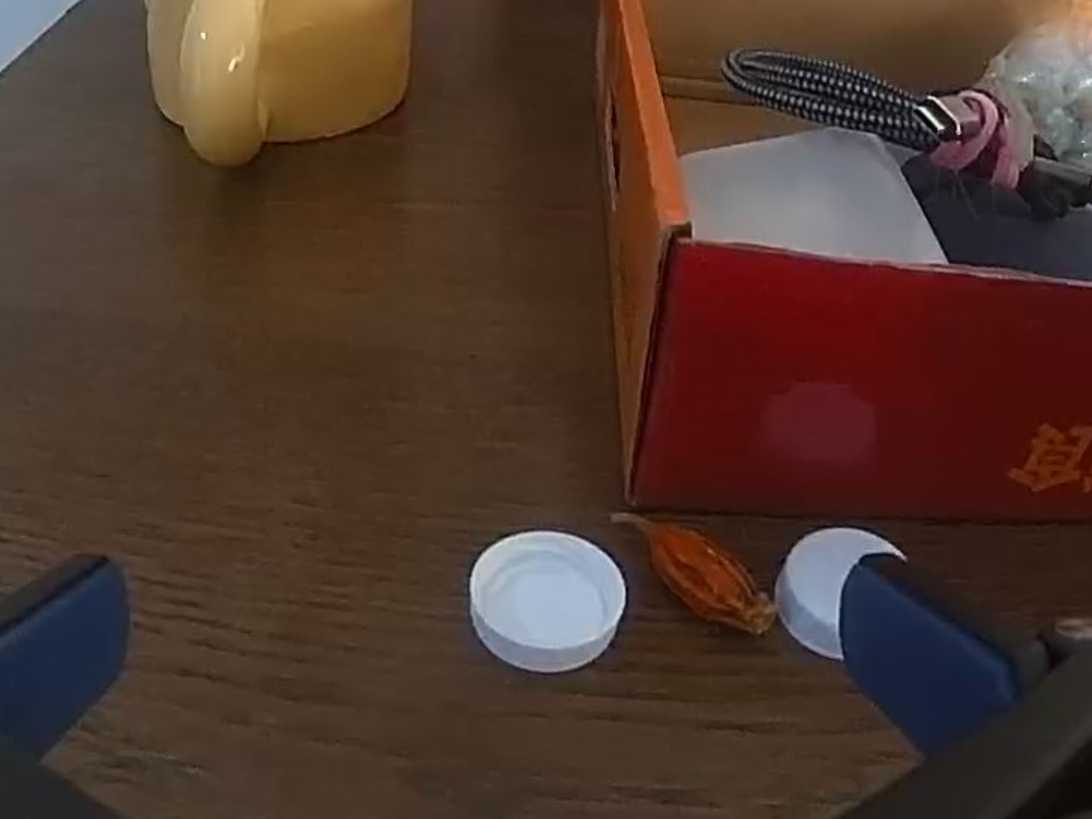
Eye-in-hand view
1. For this image, determine the depth of the orange-edged cardboard box. A rough figure will do. Don't use digits.
twenty-two centimetres
2. the white cap seen at (548,597), width
A rough figure will do. Don't use digits.
three centimetres
3. Not the pixel distance, the real one: how far is the white cap seen at (548,597) from the orange-edged cardboard box seen at (780,380)? A rough figure will do. Don't use digits.
six centimetres
